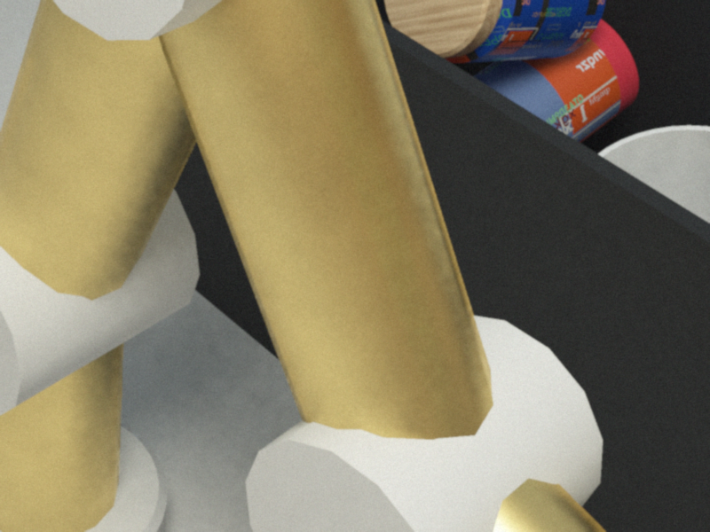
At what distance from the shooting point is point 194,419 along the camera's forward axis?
0.711 m

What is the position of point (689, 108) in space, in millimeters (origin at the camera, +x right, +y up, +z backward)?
(194, 91, -804)

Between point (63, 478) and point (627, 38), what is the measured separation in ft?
1.419

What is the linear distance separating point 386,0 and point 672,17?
0.626ft

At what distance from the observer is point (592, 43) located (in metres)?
0.765

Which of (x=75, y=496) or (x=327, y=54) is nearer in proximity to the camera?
(x=327, y=54)

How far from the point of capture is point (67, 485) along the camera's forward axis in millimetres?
578

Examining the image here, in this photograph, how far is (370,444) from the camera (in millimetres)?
414

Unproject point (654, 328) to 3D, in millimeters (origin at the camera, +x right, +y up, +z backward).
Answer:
(119, -25, -549)

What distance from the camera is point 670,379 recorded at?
55.3cm

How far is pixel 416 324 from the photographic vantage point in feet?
1.339

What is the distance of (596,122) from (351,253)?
1.344ft

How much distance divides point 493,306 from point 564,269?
0.049 metres

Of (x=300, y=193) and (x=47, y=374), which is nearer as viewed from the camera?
(x=300, y=193)

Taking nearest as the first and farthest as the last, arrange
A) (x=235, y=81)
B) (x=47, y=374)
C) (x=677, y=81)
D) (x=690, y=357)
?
(x=235, y=81) < (x=47, y=374) < (x=690, y=357) < (x=677, y=81)

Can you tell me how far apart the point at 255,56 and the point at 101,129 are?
0.078 metres

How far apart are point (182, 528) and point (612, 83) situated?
0.337 metres

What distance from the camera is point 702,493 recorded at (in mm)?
565

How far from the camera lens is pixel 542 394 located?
17.59 inches

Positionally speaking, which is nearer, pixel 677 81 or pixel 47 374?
pixel 47 374

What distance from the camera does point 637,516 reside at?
1.960 ft

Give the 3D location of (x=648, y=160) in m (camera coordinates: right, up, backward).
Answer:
(0.135, 0.048, -0.637)

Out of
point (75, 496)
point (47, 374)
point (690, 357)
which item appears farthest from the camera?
point (75, 496)
